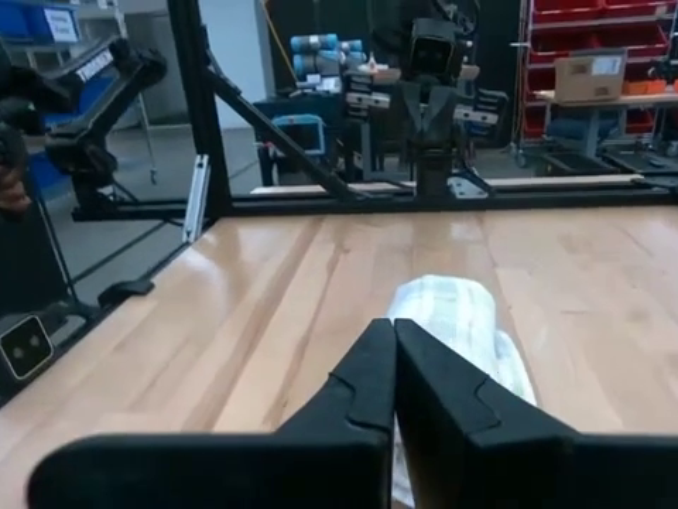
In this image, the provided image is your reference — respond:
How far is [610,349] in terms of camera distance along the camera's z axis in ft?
1.223

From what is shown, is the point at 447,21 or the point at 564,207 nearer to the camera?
the point at 447,21

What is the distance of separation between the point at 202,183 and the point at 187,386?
1.440ft

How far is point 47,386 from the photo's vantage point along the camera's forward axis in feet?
1.286

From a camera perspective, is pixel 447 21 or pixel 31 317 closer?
pixel 31 317

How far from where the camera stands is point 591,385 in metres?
0.336

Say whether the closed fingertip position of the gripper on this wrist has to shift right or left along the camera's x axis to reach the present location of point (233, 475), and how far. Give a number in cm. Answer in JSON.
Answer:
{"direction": "left", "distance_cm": 2.1}

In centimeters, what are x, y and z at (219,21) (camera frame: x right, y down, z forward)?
(-119.8, -234.0, 462.9)

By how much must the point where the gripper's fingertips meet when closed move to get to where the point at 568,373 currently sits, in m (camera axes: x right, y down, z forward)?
(0.165, 0.074, 0.241)

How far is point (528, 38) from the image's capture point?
3756 mm

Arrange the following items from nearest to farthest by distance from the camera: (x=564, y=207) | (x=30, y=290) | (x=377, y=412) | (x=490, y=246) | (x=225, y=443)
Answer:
(x=225, y=443) < (x=377, y=412) < (x=490, y=246) < (x=564, y=207) < (x=30, y=290)

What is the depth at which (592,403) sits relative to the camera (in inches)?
12.56

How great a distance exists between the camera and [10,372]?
380mm

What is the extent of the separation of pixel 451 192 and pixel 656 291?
0.345 m

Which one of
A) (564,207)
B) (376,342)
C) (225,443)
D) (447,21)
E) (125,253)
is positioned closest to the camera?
(225,443)

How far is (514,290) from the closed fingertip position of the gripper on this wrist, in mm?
410

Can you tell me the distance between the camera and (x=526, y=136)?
382.3 centimetres

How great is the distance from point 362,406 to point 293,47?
9.826 feet

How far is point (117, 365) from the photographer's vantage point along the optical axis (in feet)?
1.350

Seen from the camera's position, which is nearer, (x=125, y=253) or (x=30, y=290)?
(x=30, y=290)

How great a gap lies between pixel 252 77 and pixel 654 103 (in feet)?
11.699

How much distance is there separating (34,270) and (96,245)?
37.48 inches

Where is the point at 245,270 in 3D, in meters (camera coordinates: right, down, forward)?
(-0.118, 0.021, 0.585)

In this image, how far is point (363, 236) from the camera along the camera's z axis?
0.658 meters

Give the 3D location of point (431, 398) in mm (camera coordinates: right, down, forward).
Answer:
(14, 22, 70)

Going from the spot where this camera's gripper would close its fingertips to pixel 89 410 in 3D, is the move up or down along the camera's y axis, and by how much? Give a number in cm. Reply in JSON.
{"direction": "down", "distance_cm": 10.2}

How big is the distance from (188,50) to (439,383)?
0.738 meters
